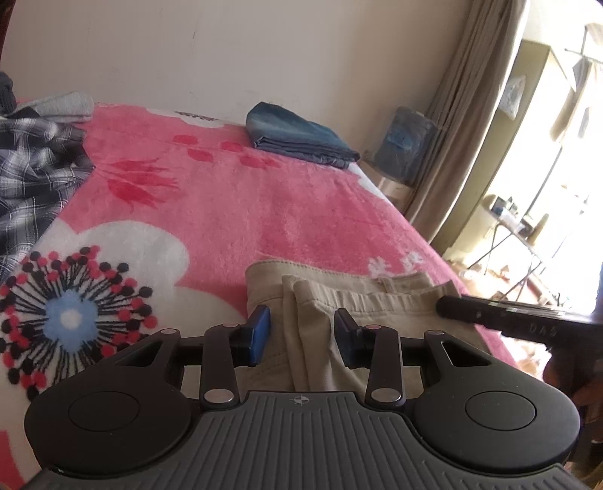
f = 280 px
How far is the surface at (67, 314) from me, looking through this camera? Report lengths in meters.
0.132
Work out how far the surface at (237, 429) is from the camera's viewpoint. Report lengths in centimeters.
5.0
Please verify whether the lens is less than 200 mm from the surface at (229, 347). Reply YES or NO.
YES
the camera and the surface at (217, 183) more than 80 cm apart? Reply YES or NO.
NO
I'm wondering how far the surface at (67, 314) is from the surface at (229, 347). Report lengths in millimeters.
141
